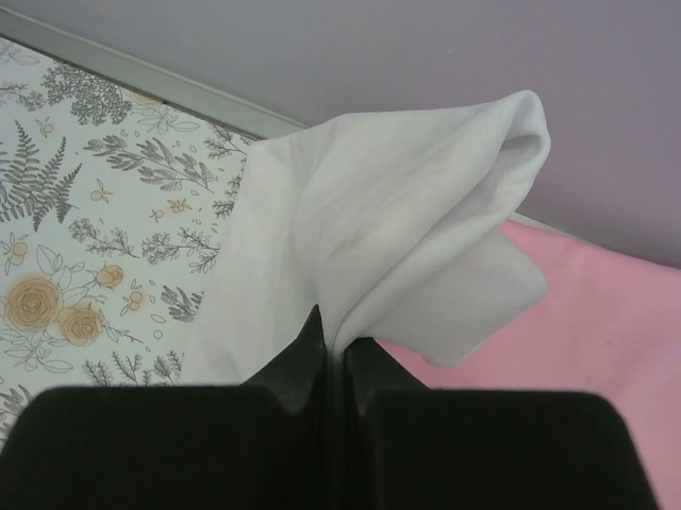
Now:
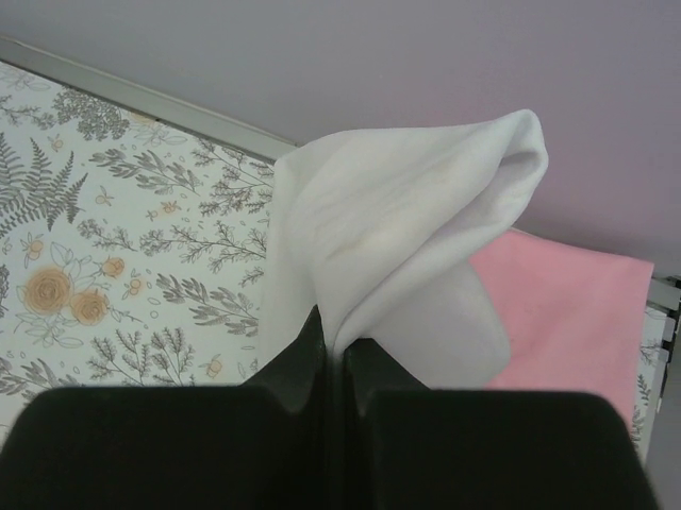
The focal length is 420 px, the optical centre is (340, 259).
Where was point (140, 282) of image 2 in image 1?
[142, 295]
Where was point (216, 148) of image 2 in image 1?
[234, 137]
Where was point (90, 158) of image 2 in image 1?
[86, 146]
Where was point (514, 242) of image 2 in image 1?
[590, 259]
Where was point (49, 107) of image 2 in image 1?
[38, 85]
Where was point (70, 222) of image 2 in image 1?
[60, 221]
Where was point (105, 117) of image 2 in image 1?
[104, 97]
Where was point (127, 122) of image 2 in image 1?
[129, 104]
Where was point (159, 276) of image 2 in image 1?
[164, 289]
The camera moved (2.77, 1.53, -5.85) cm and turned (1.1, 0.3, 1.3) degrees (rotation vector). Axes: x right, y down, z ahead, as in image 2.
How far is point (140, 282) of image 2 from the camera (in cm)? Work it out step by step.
In image 1: (142, 295)
Lens distortion: small
With the camera's turn undone = (142, 295) rotated by (-1.1, -0.3, -1.3) degrees = (140, 308)
Disparity in y = 308 − 282 = 26 px
Pixels from centre = 308 − 259 = 49 px
Depth = (focal length × move down − pixels from centre × move ahead) / disparity = (420 × 1.53 − 49 × (-5.85)) / 26 = (642.6 − (-286.65)) / 26 = 929.25 / 26 = 35.7 cm
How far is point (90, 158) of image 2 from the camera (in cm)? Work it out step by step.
In image 1: (86, 146)
Lens distortion: small
With the camera's turn undone = (86, 146) rotated by (-1.1, -0.3, -1.3) degrees = (82, 160)
Disparity in x = 82 − 90 = -8 px, too small to triangulate
Estimated depth ≈ 38.5 cm
